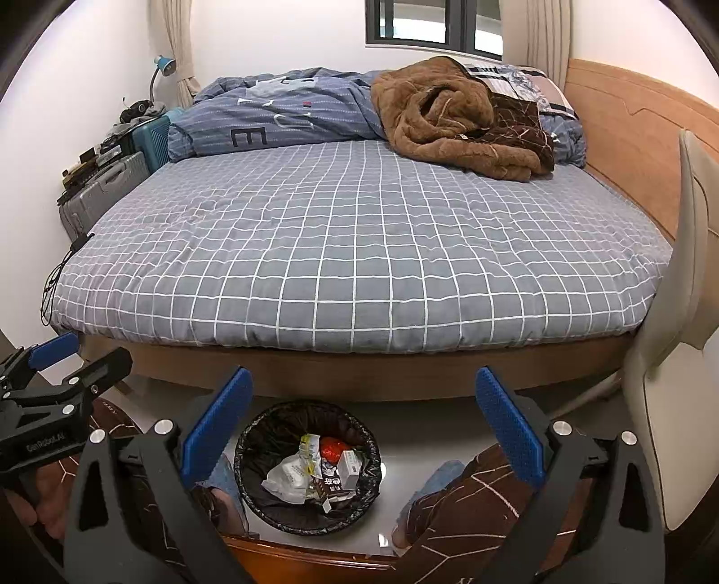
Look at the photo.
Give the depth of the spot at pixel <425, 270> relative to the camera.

39.9 cm

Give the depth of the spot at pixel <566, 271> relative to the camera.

39.2 cm

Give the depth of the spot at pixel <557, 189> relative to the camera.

68.5 cm

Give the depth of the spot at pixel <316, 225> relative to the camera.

49.3 cm

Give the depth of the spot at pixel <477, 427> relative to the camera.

69.5 cm

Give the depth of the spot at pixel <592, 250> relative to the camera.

43.5 cm

